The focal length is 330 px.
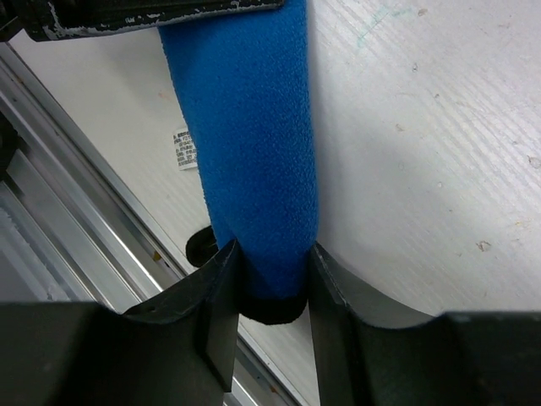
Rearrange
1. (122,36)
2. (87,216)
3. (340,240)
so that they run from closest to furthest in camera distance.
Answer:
(340,240), (122,36), (87,216)

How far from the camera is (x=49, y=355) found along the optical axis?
0.03 m

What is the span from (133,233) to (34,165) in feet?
0.29

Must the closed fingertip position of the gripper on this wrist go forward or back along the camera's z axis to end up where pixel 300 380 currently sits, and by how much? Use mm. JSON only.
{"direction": "forward", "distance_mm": 21}

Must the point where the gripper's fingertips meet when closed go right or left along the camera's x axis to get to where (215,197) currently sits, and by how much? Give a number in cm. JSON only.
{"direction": "left", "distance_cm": 2.4}

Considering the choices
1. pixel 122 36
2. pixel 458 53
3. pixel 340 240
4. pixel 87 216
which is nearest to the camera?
pixel 458 53

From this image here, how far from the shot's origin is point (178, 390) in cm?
6.0

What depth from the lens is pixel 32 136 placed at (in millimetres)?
213

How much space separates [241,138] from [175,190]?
69 mm

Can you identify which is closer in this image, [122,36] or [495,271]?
[495,271]

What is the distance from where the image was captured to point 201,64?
129 mm

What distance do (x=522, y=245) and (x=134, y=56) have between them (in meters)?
0.20

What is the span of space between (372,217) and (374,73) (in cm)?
6.1

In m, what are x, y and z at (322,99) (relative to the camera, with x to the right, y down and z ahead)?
(0.020, -0.048, 0.146)

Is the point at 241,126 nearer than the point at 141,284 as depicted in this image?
Yes

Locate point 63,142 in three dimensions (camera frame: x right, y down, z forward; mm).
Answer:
(-134, -41, 206)

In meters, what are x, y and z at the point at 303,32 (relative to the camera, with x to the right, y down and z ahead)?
(0.011, -0.072, 0.136)

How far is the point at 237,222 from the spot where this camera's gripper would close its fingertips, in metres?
0.02

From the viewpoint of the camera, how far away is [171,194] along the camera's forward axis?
182mm

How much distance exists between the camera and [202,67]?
0.424 ft

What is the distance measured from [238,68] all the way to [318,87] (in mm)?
38

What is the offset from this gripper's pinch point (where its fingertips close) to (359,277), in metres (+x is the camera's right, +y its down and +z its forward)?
(0.039, 0.013, 0.001)

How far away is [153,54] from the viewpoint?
17.3cm

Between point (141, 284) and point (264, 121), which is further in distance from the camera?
point (141, 284)

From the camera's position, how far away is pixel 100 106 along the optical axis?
0.19m

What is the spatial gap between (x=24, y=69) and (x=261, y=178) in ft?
0.62

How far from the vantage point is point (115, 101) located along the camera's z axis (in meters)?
0.19
